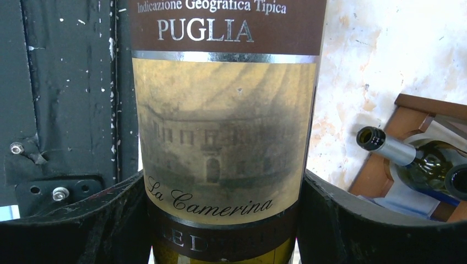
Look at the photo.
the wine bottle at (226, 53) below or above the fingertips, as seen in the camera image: above
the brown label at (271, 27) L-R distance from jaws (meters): 0.014 to the right
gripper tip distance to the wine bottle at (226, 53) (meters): 0.096
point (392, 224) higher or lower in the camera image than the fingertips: lower
